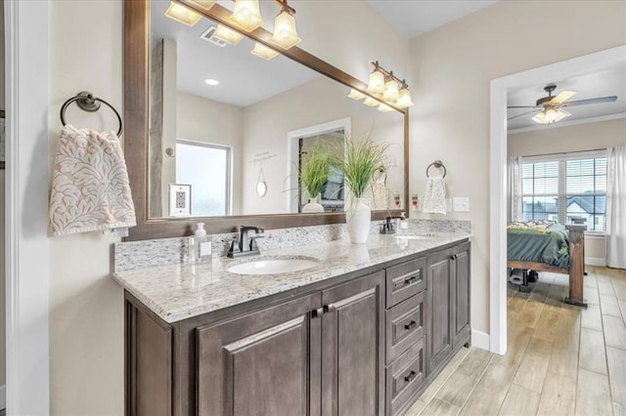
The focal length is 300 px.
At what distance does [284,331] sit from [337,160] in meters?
1.34

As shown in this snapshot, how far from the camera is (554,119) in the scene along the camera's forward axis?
3766 mm

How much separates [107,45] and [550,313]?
4092mm

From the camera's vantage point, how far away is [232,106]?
5.13ft

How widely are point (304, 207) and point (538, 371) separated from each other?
1.94 meters

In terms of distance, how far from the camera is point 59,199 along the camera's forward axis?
93 cm

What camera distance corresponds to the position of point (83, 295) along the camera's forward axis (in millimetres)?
1047

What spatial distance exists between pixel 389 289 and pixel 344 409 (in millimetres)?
552

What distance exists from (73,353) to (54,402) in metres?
0.16

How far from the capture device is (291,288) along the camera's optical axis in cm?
101

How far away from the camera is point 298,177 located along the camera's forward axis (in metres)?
1.88

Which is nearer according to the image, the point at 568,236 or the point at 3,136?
the point at 3,136

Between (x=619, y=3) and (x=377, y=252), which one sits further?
(x=619, y=3)

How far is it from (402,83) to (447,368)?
7.45ft

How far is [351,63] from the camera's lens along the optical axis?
227 cm

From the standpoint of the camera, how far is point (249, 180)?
1.65 m

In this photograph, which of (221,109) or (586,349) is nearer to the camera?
(221,109)

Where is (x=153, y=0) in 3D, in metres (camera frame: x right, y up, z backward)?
(-0.66, 0.85, -1.23)

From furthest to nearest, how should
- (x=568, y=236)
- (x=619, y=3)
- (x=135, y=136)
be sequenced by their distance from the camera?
1. (x=568, y=236)
2. (x=619, y=3)
3. (x=135, y=136)

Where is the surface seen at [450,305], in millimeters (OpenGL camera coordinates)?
(945, -669, -2053)

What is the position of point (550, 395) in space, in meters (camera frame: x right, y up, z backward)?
(1.42, -1.12, -1.78)

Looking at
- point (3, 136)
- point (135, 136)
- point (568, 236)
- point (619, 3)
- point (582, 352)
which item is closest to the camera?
point (135, 136)

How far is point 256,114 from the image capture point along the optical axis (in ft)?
5.51
